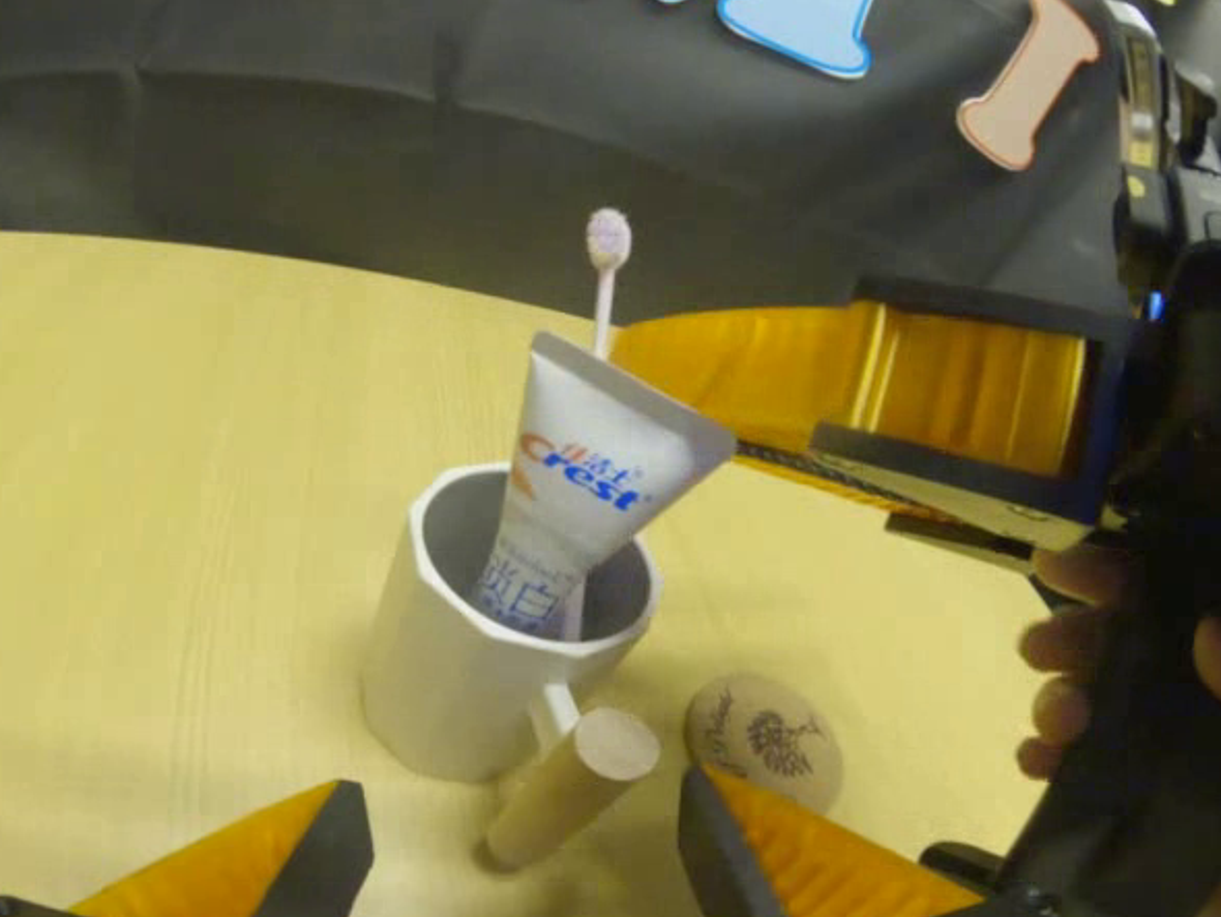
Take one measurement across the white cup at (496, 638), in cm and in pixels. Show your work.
True size ~ 6.8 cm
Opposite edges: (389, 575), (582, 689)
Apparent size = sqrt((582 - 389)**2 + (689 - 575)**2) = 224 px
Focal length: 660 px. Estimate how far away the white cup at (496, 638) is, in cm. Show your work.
Distance = focal length * true size / apparent size = 660 * 6.8 / 224 = 20.0 cm
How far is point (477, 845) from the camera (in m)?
0.230
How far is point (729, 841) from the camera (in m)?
0.115
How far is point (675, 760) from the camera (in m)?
0.292
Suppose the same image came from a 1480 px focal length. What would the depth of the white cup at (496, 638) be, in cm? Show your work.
Distance = focal length * true size / apparent size = 1480 * 6.8 / 224 = 44.9 cm
